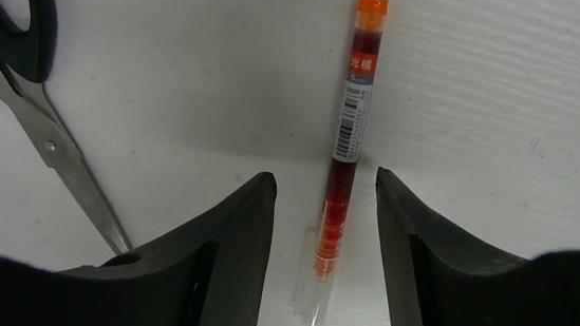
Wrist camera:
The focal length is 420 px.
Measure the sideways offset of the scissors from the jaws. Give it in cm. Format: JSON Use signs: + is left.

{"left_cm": 11.1}

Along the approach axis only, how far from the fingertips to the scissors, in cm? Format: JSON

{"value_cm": 3.9}

